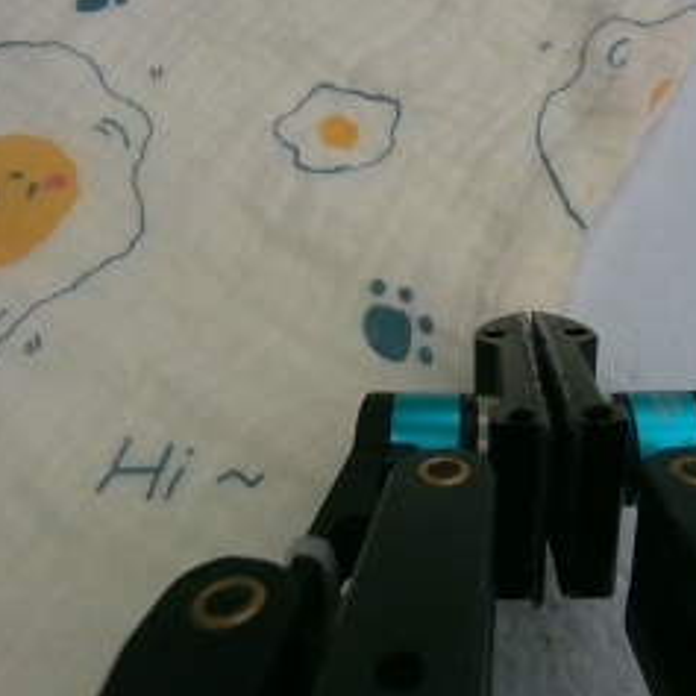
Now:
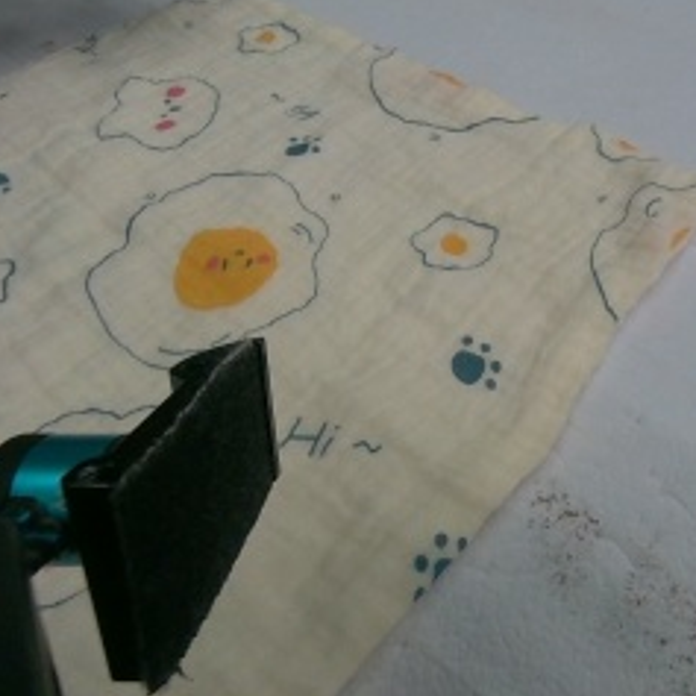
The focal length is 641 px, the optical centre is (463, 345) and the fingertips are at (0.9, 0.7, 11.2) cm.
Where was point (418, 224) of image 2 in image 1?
[284, 104]
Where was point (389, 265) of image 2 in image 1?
[247, 174]
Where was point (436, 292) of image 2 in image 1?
[321, 211]
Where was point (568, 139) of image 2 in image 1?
out of view
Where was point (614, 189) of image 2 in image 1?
[561, 30]
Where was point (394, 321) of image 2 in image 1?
[267, 265]
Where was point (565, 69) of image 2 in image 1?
out of view
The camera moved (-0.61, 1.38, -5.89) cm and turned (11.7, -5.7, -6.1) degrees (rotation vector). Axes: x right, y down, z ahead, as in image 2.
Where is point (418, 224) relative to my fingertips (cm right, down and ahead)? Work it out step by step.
In image 1: (284, 104)
Lens distortion: small
With the camera's turn undone = (284, 104) rotated by (-11.7, 5.7, 6.1) degrees = (377, 235)
Disparity in x = 377 - 418 = -41 px
Pixels from centre = 377 - 463 = -86 px
Depth = (focal length * move right - pixels from centre * move ahead) / disparity = (641 * (-0.61) - (-86) * (-5.89)) / (-41) = (-391.01 - 506.54) / (-41) = -897.55 / (-41) = 21.9 cm
Right of the camera = (x - centre x) * depth / focal length = (418 - 463) * 21.9 / 641 = -1.5 cm
Down from the camera = (y - centre y) * depth / focal length = (224 - 345) * 21.9 / 641 = -4.1 cm
Offset = (right, down, depth) - fingertips = (-1.5, -4.1, 21.9) - (0.9, 0.7, 11.2) = (-2.4, -4.8, 10.7) cm
Is that point where the fingertips would close? no
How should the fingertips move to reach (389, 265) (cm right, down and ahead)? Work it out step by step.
In image 1: (247, 174)
Lens distortion: small
With the camera's turn undone = (247, 174) rotated by (-11.7, 5.7, 6.1) degrees = (333, 294)
Disparity in x = 333 - 389 = -56 px
Pixels from centre = 333 - 463 = -130 px
Depth = (focal length * move right - pixels from centre * move ahead) / disparity = (641 * (-0.61) - (-130) * (-5.89)) / (-56) = (-391.01 - 765.7) / (-56) = -1156.71 / (-56) = 20.7 cm
Right of the camera = (x - centre x) * depth / focal length = (389 - 463) * 20.7 / 641 = -2.4 cm
Down from the camera = (y - centre y) * depth / focal length = (265 - 345) * 20.7 / 641 = -2.6 cm
Offset = (right, down, depth) - fingertips = (-2.4, -2.6, 20.7) - (0.9, 0.7, 11.2) = (-3.3, -3.3, 9.5) cm
Is that point where the fingertips would close? no
